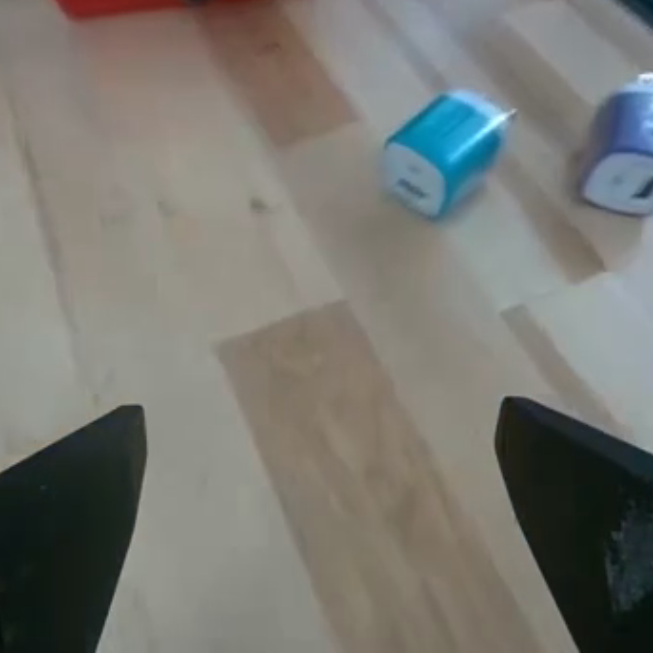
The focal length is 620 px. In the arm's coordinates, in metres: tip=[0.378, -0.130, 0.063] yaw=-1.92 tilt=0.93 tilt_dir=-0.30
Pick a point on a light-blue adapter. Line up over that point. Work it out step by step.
Light-blue adapter: at (440, 151)
Going straight down, the gripper lands at: (329, 530)
Gap right in the picture: about 0.043 m
Gap up in the picture: about 0.113 m
Picture right, in the arm's axes = (cos(yaw), sin(yaw)) = (cos(-1.92), sin(-1.92)) = (-0.342, -0.940)
Picture up, in the arm's axes = (-sin(yaw), cos(yaw)) = (0.940, -0.342)
Move = gap right * picture right + gap up * picture up = 0.043 * (-0.342, -0.940) + 0.113 * (0.940, -0.342) = (0.092, -0.079) m
New position = tip + move = (0.378, -0.130) + (0.092, -0.079) = (0.470, -0.209) m
Distance to move = sqrt(0.092^2 + (-0.079)^2) = 0.121 m
Lined up before moving (within 0.02 m)? 0.121 >= 0.02, so no
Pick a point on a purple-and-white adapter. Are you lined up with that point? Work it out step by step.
Purple-and-white adapter: at (640, 143)
Going straight down, the gripper lands at: (329, 530)
Gap right in the picture: about 0.108 m
Gap up in the picture: about 0.113 m
Picture right, in the arm's axes = (cos(yaw), sin(yaw)) = (cos(-1.92), sin(-1.92)) = (-0.342, -0.940)
Picture up, in the arm's axes = (-sin(yaw), cos(yaw)) = (0.940, -0.342)
Move = gap right * picture right + gap up * picture up = 0.108 * (-0.342, -0.940) + 0.113 * (0.940, -0.342) = (0.069, -0.140) m
New position = tip + move = (0.378, -0.130) + (0.069, -0.140) = (0.447, -0.270) m
Distance to move = sqrt(0.069^2 + (-0.140)^2) = 0.156 m
Lined up (within 0.02 m)? 0.156 >= 0.02, so no
